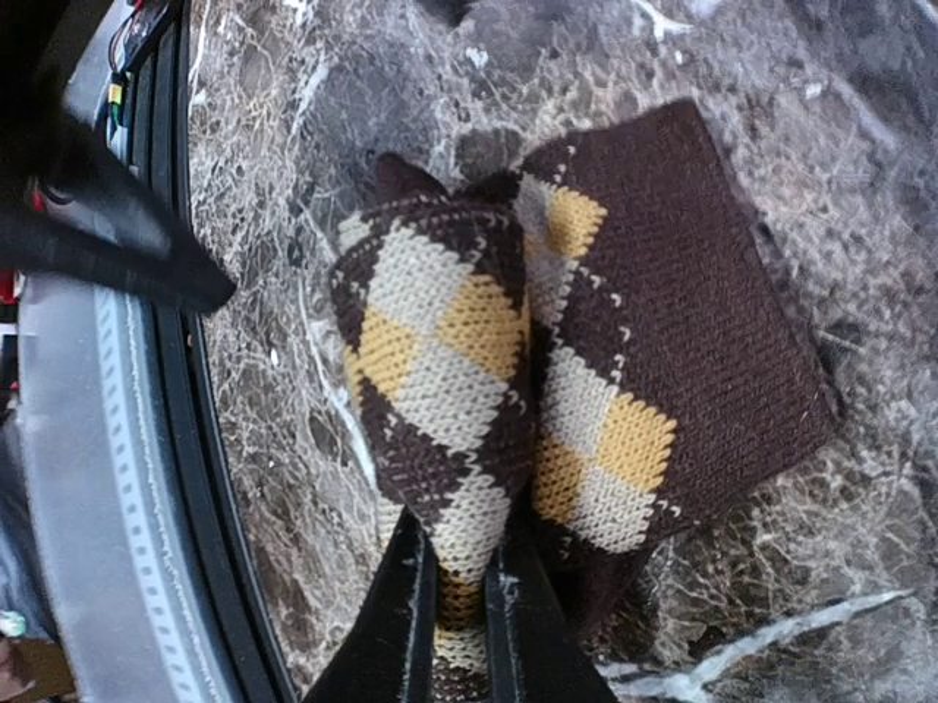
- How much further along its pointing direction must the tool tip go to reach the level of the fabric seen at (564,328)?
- 0.021 m
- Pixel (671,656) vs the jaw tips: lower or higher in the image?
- lower
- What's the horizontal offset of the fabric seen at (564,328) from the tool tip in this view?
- 0.017 m right
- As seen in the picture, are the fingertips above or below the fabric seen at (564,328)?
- below
